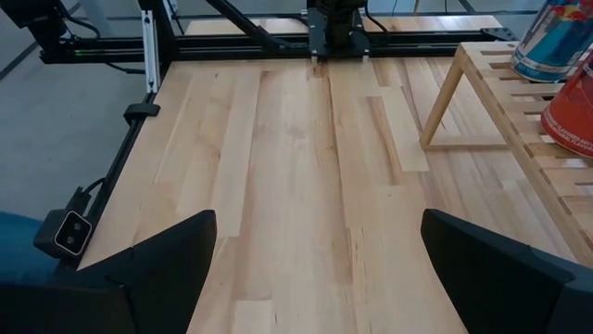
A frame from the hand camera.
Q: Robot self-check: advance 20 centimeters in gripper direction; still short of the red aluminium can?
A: No.
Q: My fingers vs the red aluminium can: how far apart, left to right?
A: Right by 20.4 centimeters.
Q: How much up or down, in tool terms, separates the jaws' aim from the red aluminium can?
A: Up by 1.2 centimeters.
